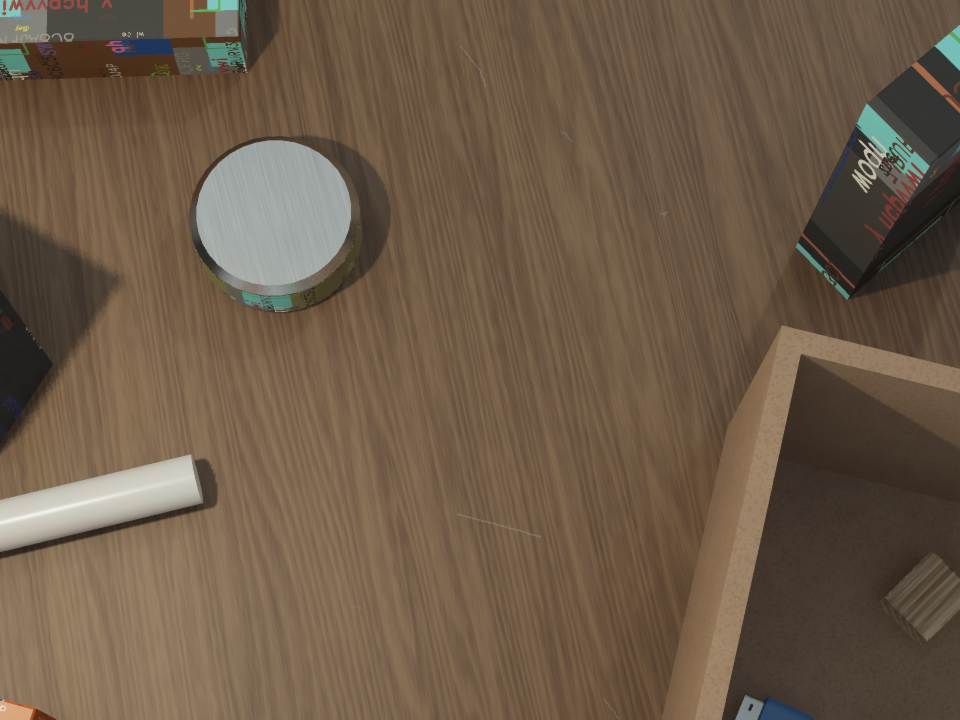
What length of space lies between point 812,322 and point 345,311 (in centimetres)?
23.8

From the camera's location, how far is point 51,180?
1.01 meters

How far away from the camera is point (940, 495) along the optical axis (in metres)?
0.96

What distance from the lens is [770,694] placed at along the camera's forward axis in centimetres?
93.6

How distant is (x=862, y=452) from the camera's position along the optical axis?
0.92 meters

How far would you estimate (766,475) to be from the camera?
0.80 meters

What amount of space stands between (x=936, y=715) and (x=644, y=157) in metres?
0.32

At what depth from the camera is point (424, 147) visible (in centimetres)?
101.7

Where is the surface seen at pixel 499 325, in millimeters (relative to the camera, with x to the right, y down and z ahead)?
(10, -18, 990)

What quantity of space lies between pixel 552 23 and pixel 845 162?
0.713ft

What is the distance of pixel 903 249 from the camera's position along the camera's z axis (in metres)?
1.00

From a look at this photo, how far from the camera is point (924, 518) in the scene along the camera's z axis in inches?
37.84

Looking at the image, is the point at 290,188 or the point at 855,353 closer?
the point at 855,353

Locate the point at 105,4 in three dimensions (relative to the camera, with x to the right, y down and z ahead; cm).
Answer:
(-19.0, -18.0, 98.8)

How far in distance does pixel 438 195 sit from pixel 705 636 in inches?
12.00

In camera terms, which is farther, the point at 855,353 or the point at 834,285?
the point at 834,285
